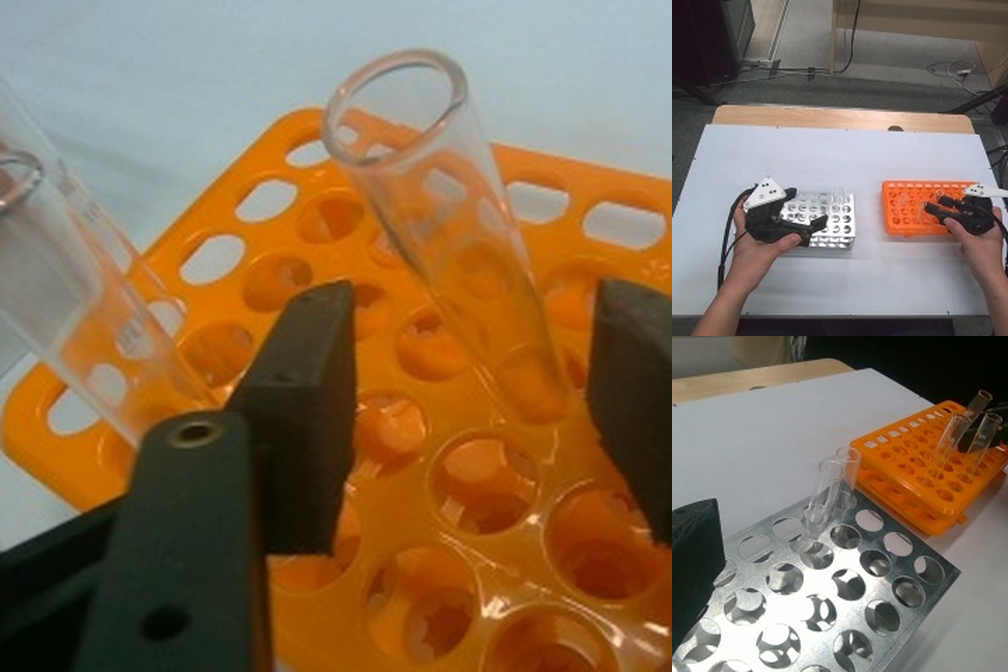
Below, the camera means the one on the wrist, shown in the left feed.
Please identify which of the tube @ (454, 239) and point (303, 118) is nearest the camera. Answer in JSON.
Answer: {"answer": "tube @ (454, 239)"}
Please identify which of point (493, 525) and point (424, 320) is nearest the camera. Answer in JSON.
Answer: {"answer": "point (493, 525)"}
Please identify which of point (654, 410) and point (606, 480) is nearest the camera. Answer in JSON.
Answer: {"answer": "point (654, 410)"}
The tube @ (454, 239) to point (303, 118), how far, in meters? Answer in JSON.
Answer: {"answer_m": 0.131}
Not the pixel distance, the real one: how far is point (654, 410) from point (85, 107), in meters? Answer in JSON.
Answer: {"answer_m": 0.334}
